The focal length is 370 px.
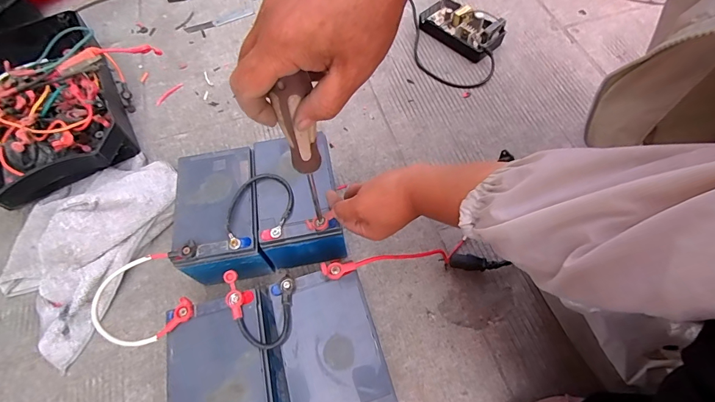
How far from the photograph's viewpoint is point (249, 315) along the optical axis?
0.39 metres

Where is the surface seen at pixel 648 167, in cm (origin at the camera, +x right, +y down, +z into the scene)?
(15.9, -1.8, 20.1)

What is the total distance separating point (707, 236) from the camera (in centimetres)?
15.3

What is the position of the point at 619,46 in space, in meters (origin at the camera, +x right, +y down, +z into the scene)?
(0.481, -0.284, 0.677)

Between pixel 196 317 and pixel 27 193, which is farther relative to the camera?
pixel 27 193

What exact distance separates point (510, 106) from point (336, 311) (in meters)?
0.46

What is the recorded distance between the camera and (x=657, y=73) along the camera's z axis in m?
0.25

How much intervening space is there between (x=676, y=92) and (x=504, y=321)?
0.32 meters

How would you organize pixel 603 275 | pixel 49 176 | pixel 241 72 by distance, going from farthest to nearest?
1. pixel 49 176
2. pixel 241 72
3. pixel 603 275

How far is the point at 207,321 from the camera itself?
0.39m

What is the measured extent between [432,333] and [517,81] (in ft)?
1.51

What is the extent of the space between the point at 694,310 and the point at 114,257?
23.20 inches

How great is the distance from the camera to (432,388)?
0.44 m

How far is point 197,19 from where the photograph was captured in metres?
0.77

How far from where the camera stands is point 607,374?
0.40 m

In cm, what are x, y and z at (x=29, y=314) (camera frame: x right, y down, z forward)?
(-45.2, 15.7, 50.9)

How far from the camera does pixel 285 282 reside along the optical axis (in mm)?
402

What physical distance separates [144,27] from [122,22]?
0.196ft

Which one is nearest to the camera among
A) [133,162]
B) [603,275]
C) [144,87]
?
[603,275]

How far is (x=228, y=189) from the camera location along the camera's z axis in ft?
1.53

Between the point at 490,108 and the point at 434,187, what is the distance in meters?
0.37

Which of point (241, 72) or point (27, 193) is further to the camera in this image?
point (27, 193)

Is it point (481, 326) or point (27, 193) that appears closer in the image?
point (481, 326)
